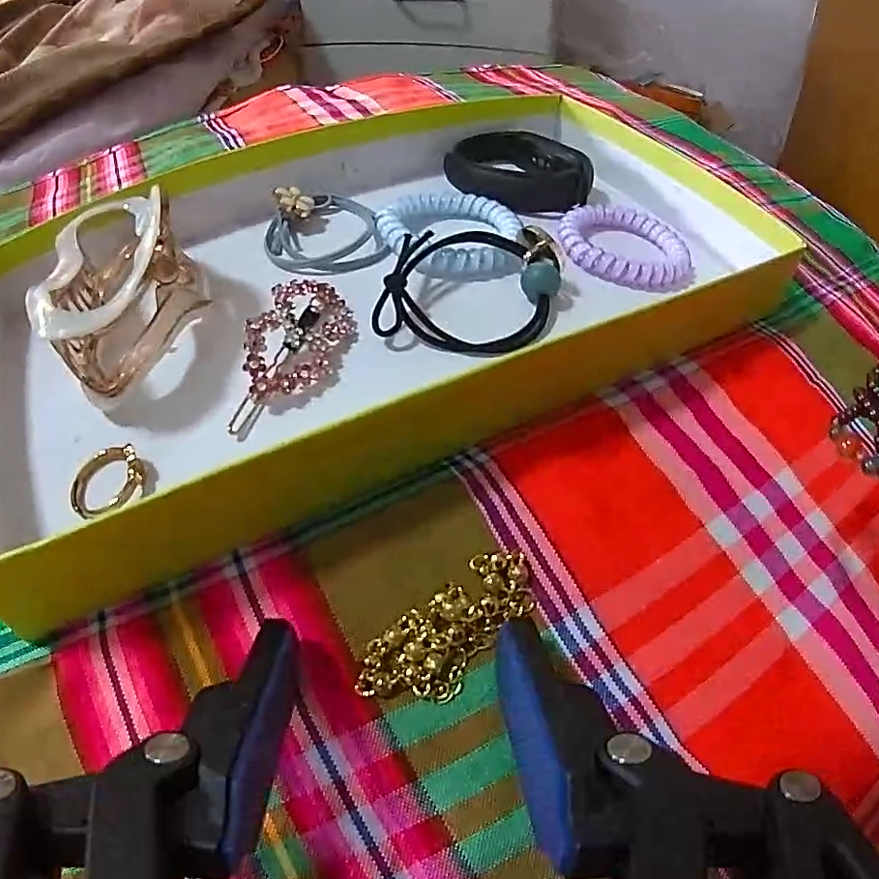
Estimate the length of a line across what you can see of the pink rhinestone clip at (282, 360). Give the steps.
Real size ≈ 2.6 cm
Opposite edges: (246, 329), (313, 387)
Apparent size = √((313 − 246)² + (387 − 329)²) = 89 px
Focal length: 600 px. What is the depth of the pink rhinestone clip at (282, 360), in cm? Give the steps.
Depth = focal length × real size / apparent size = 600 × 2.6 / 89 = 17.5 cm
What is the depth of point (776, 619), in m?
0.13
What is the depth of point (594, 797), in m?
0.07
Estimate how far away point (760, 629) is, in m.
0.12
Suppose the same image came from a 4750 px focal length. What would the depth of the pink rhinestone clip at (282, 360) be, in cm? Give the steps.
Depth = focal length × real size / apparent size = 4750 × 2.6 / 89 = 138.8 cm
